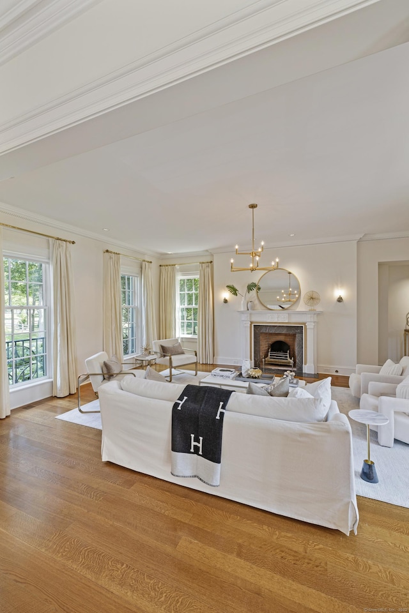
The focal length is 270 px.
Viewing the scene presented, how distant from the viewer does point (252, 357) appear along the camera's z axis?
6.57 m

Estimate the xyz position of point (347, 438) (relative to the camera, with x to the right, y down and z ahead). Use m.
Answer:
(0.96, 0.88, 1.82)

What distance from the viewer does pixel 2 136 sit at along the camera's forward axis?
1.63 meters

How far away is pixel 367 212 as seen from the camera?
4.40 m

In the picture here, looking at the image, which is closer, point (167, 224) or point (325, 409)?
point (325, 409)

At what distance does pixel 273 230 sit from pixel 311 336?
2.49 m

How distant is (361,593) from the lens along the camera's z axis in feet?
4.77

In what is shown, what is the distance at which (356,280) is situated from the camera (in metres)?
5.82

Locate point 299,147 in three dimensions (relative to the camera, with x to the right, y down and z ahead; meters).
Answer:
(0.89, -1.49, 2.55)

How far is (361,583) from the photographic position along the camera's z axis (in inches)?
59.2

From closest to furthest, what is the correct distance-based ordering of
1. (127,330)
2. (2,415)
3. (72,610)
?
(72,610) → (2,415) → (127,330)

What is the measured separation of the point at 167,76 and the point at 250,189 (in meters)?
2.44

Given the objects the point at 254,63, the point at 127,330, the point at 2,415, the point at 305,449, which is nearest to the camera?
the point at 254,63

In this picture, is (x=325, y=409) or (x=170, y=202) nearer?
(x=325, y=409)

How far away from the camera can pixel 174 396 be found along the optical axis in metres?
2.41

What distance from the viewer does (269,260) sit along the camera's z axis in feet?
21.5

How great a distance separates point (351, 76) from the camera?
176cm

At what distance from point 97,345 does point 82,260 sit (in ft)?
5.74

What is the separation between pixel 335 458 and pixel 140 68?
2469mm

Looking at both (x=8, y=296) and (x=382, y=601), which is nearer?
(x=382, y=601)

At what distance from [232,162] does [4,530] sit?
3.56 meters

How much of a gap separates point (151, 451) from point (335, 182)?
11.7ft

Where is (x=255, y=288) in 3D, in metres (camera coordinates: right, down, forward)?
(1.23, -0.44, 6.56)
